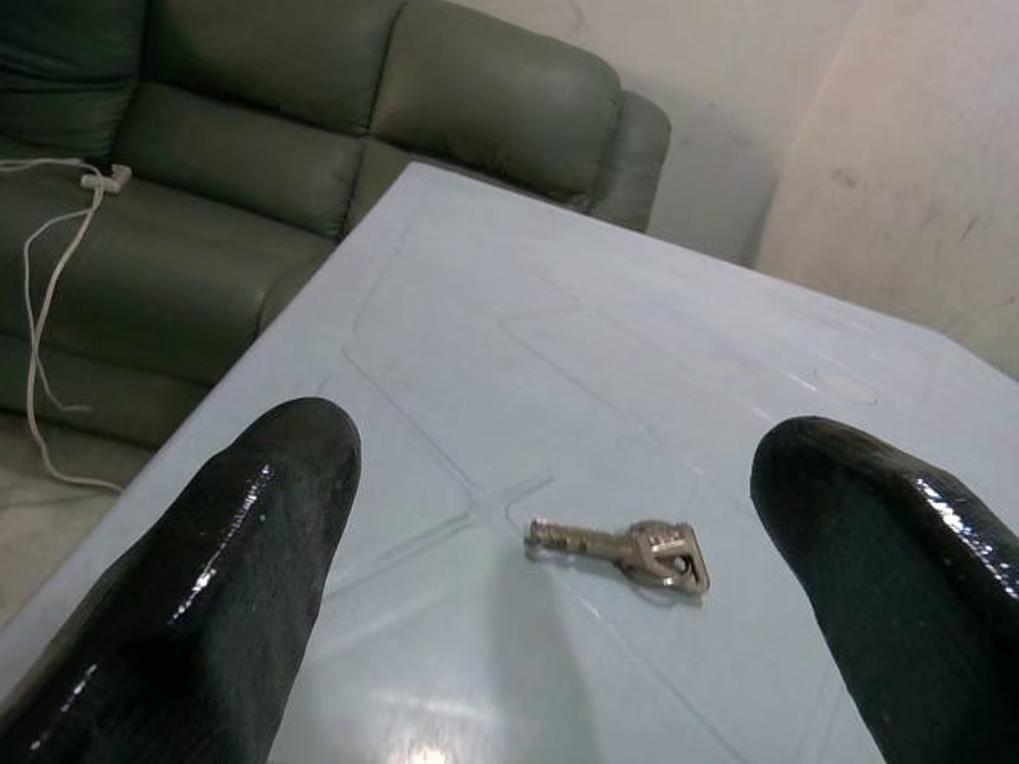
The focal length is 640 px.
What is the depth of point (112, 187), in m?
1.059
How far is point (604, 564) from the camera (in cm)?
20.9
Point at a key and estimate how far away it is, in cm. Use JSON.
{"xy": [656, 553], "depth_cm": 21.1}
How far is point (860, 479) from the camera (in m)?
0.078
